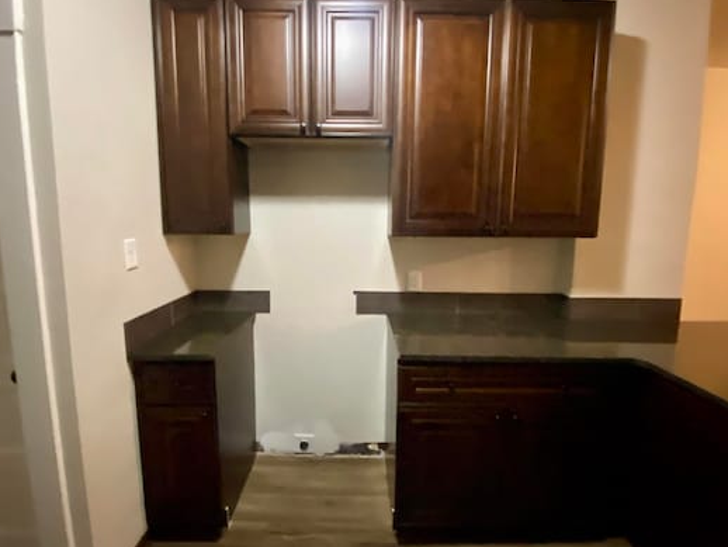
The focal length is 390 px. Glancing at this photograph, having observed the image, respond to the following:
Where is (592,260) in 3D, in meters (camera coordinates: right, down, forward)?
(1.20, -0.07, 2.07)

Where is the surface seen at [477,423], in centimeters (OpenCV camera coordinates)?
(48, 64, 169)

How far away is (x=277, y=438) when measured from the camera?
243cm

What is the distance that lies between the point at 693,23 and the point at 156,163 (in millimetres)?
2682

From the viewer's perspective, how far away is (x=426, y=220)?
73.1 inches

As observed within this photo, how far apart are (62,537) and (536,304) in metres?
2.34

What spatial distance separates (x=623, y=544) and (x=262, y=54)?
2.75 meters

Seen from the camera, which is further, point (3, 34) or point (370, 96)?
point (370, 96)

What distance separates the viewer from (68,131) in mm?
1224

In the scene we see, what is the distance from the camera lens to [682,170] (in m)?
2.00

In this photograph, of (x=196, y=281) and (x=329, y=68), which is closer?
(x=329, y=68)

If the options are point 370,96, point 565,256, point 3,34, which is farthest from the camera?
point 565,256

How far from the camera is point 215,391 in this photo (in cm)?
166

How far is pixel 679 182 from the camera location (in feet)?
6.59

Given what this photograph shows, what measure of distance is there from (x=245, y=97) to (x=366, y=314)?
4.30 feet

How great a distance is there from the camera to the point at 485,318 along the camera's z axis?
2171mm

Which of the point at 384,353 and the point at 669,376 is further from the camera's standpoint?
the point at 384,353

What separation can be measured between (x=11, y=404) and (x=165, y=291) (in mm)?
692

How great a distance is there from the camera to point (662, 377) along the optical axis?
5.11 feet

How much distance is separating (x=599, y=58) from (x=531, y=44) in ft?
1.03

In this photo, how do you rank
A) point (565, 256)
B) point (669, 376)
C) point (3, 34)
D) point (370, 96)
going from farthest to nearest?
point (565, 256) > point (370, 96) > point (669, 376) > point (3, 34)

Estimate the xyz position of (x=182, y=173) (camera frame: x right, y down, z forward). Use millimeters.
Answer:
(-856, -469, 1807)

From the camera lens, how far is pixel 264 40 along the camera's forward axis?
172 centimetres
